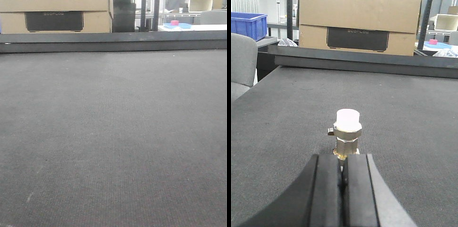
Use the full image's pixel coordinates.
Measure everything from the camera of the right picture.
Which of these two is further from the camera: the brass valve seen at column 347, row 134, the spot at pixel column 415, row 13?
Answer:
the spot at pixel column 415, row 13
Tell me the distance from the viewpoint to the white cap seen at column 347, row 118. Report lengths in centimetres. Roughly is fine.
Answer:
about 31 centimetres
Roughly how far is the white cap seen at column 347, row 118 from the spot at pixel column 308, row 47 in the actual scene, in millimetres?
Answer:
about 651 millimetres
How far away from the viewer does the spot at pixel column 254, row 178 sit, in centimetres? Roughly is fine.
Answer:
about 32 centimetres
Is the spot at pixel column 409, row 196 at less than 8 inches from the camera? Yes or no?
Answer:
no
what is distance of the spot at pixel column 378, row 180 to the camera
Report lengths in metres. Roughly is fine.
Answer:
about 0.09 metres
